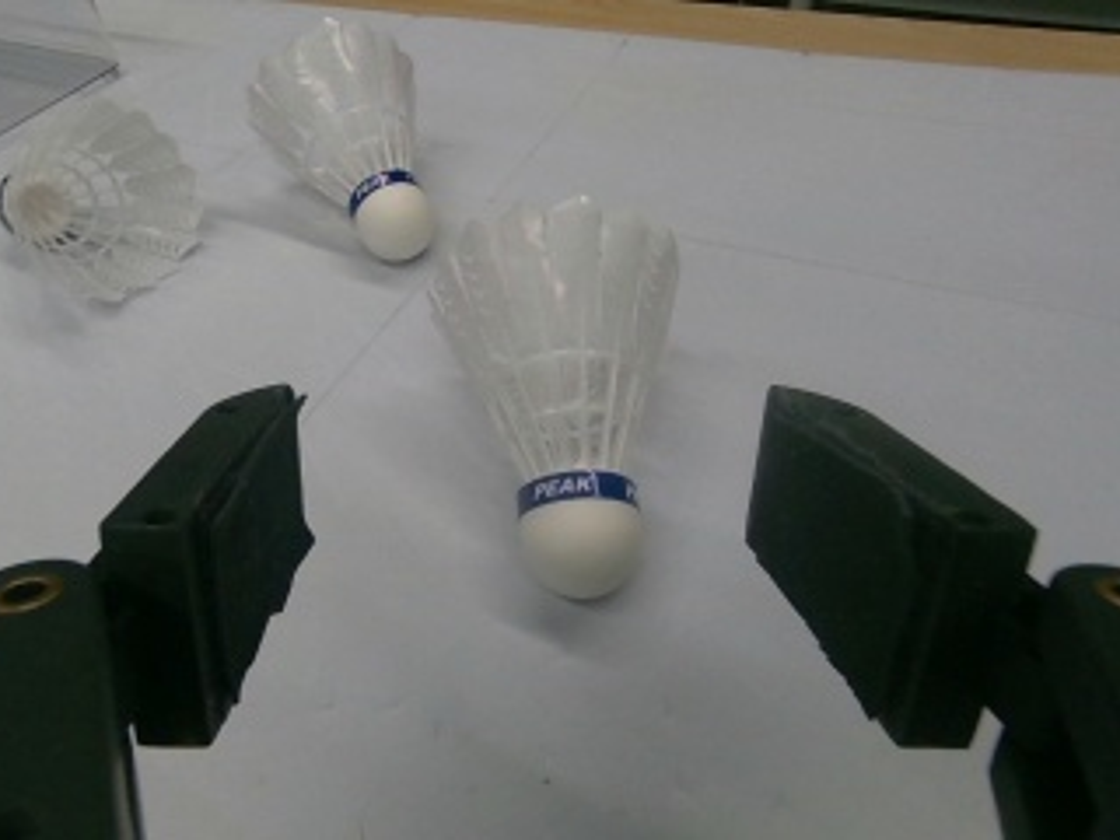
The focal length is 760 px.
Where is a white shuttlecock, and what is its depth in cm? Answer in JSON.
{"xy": [330, 96], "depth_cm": 25.0}
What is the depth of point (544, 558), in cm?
15.4
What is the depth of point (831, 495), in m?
0.08
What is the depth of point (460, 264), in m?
0.17
